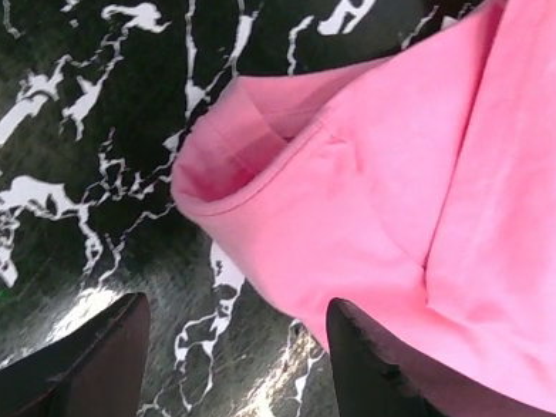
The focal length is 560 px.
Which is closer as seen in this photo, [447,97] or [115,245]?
[115,245]

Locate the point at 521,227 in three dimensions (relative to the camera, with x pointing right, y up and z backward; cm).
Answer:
(11.5, -0.9, -27.0)

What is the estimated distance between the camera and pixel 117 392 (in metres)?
0.115

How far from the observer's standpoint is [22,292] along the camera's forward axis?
0.206m

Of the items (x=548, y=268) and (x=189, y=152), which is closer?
(x=189, y=152)

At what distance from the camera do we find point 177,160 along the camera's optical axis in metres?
0.211

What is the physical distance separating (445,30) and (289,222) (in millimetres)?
108

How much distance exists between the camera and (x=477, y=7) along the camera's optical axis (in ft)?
0.845

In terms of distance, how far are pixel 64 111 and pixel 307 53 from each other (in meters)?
0.101

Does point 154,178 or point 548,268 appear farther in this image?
point 548,268

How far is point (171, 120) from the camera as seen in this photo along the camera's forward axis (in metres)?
0.219

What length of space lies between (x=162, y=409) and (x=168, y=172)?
0.102m

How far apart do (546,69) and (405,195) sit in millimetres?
76

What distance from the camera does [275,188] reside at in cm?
21.1

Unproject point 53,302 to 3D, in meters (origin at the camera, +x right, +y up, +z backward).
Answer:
(-0.089, -0.037, -0.211)

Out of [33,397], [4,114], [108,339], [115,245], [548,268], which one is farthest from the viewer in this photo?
[548,268]

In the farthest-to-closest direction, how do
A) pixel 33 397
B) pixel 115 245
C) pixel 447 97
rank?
pixel 447 97 > pixel 115 245 > pixel 33 397

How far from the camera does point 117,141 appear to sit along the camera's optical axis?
0.212 metres

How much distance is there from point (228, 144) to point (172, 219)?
3.9 cm

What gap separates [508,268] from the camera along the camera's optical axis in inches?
10.98

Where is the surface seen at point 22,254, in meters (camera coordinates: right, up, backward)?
(-0.098, -0.017, -0.204)

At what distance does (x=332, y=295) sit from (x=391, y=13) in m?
0.125

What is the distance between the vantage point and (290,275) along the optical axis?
230mm
